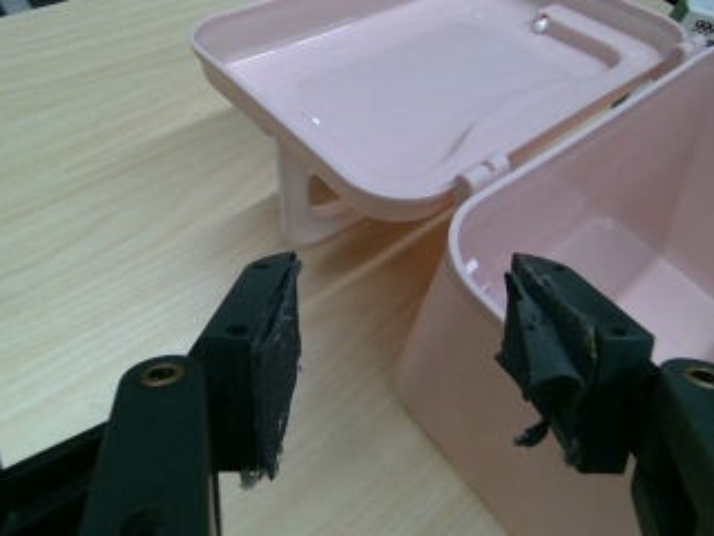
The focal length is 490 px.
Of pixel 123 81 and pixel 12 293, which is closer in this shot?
pixel 12 293

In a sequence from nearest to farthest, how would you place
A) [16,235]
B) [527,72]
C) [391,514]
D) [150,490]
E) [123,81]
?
[150,490] < [391,514] < [527,72] < [16,235] < [123,81]

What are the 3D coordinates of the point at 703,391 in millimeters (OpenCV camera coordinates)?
(47, 17, 64)

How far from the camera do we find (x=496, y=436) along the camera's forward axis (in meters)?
0.184

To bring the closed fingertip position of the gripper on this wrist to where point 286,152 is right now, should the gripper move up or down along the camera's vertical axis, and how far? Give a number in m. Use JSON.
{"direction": "up", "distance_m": 0.059}

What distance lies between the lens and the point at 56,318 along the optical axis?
253 mm

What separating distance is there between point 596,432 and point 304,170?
17.9 centimetres

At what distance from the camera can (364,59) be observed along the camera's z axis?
252 millimetres

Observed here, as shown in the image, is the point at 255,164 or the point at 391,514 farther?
the point at 255,164

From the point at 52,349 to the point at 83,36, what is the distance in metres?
0.263

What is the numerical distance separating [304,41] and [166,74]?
159 millimetres

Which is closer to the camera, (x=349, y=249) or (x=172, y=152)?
(x=349, y=249)

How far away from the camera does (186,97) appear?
352mm

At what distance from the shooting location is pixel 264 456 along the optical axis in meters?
0.078

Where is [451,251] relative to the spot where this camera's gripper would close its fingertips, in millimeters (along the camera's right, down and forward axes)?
(18, -13, 34)

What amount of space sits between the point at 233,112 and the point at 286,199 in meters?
0.144

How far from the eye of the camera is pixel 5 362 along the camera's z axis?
0.238 metres

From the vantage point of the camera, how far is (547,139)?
20.0 cm

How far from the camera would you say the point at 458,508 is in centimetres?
22.5

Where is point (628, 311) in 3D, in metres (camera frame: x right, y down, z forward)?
(0.165, 0.027, 0.291)

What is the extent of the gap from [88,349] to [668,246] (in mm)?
347

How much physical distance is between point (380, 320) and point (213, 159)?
15.7 cm

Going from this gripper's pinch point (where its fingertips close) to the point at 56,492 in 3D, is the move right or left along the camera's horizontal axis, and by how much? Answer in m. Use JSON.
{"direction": "left", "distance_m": 0.052}

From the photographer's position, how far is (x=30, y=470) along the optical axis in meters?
0.064

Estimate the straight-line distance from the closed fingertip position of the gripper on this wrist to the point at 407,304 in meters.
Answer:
0.168

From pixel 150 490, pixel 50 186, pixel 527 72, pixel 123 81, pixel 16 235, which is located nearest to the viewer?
pixel 150 490

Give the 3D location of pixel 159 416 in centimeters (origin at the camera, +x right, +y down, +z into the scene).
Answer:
(-2.5, 1.9, 6.2)
